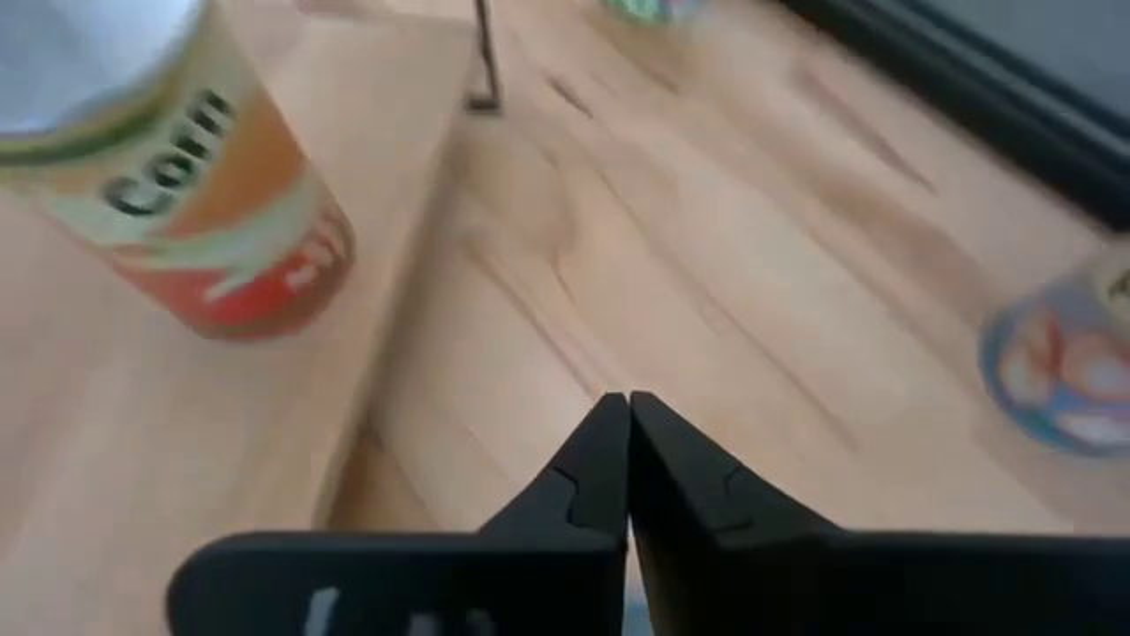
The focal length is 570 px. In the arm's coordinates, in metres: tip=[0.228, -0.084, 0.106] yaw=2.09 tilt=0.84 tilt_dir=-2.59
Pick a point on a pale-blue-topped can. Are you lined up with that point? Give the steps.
Pale-blue-topped can: at (1060, 370)
Spot straight below the gripper: (610, 516)
Gap right in the picture ~ 0.156 m
Gap up in the picture ~ 0.042 m
Picture right, in the arm's axes = (cos(yaw), sin(yaw)) = (cos(2.09), sin(2.09)) = (-0.496, 0.868)
Picture up, in the arm's axes = (-sin(yaw), cos(yaw)) = (-0.868, -0.496)
Move = gap right * picture right + gap up * picture up = 0.156 * (-0.496, 0.868) + 0.042 * (-0.868, -0.496) = (-0.114, 0.115) m
Target = tip + move = (0.228, -0.084) + (-0.114, 0.115) = (0.114, 0.031) m
Distance to move = sqrt((-0.114)**2 + 0.115**2) = 0.162 m
Lined up (within 0.02 m)? 0.162 >= 0.02, so no
